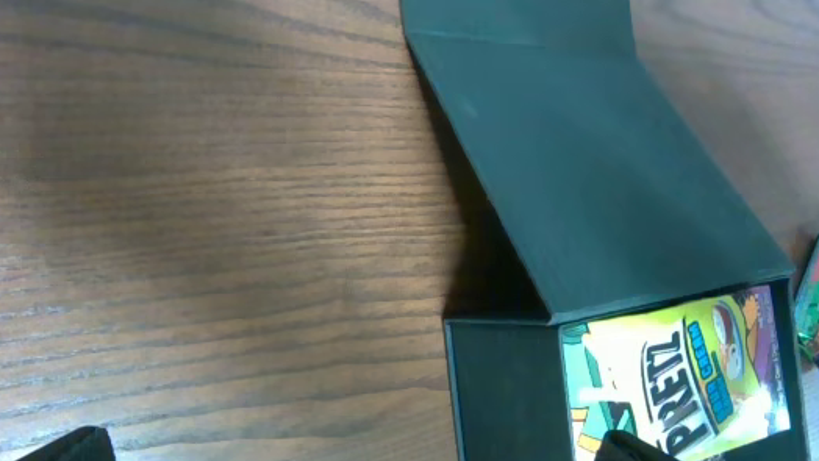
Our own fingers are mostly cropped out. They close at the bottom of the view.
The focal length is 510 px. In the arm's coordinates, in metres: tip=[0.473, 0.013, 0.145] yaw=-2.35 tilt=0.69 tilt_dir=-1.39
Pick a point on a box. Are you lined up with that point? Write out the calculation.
Box: at (638, 236)
Where the gripper would land if it went straight down: (206, 375)
Error right in the image ≈ 0.201 m
Error up in the image ≈ 0.069 m
Image right, in the arm's axes = (cos(yaw), sin(yaw)) = (cos(-2.35), sin(-2.35)) = (-0.703, -0.711)
Image up, in the arm's axes = (-sin(yaw), cos(yaw)) = (0.711, -0.703)
Move = error right * image right + error up * image up = 0.201 * (-0.703, -0.711) + 0.069 * (0.711, -0.703) = (-0.092, -0.191) m
Target = tip + move = (0.473, 0.013) + (-0.092, -0.191) = (0.381, -0.178) m
Distance to move = sqrt((-0.092)^2 + (-0.191)^2) = 0.212 m
Lined up (within 0.02 m)? 0.212 >= 0.02, so no
